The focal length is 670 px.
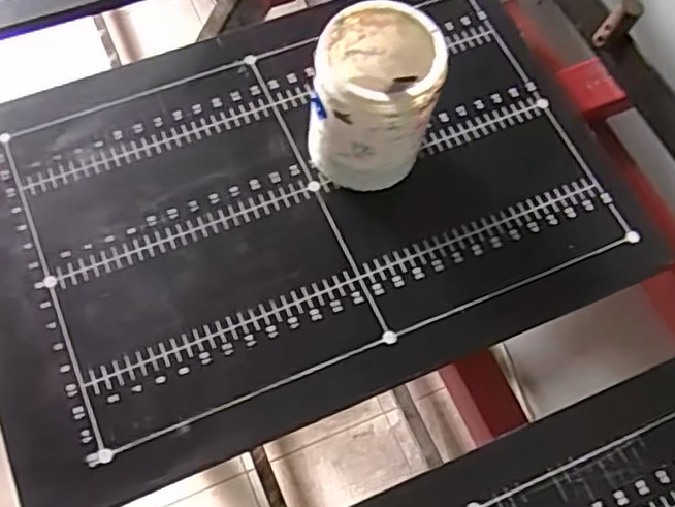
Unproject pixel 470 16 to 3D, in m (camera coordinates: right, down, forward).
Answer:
(0.141, -0.254, 0.737)

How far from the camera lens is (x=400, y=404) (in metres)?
1.437

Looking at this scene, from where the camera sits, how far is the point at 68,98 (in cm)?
66.4

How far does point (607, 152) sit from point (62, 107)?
1.785ft

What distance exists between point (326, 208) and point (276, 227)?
5.1cm

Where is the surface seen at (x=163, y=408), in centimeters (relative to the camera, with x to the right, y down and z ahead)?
(-14.2, 12.6, 53.9)

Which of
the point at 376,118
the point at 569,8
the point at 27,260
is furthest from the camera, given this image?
the point at 569,8

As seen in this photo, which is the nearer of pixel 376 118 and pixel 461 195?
pixel 376 118

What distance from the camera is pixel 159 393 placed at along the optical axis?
0.544m

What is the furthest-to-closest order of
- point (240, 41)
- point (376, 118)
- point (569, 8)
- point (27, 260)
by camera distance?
point (569, 8) → point (240, 41) → point (27, 260) → point (376, 118)

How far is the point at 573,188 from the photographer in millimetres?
659

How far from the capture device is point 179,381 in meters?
0.549

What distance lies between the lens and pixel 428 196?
641 millimetres

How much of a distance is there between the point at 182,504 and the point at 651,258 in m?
1.057

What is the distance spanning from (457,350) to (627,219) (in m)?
0.216

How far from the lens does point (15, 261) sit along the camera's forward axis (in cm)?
58.7

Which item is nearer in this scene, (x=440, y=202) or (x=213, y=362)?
(x=213, y=362)

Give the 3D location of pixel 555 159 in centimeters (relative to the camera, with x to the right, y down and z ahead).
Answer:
(21.0, -9.0, 66.7)

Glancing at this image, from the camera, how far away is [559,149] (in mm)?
675

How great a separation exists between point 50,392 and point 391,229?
1.072 ft

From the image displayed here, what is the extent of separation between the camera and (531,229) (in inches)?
25.07

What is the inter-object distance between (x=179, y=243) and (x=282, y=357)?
14.2cm
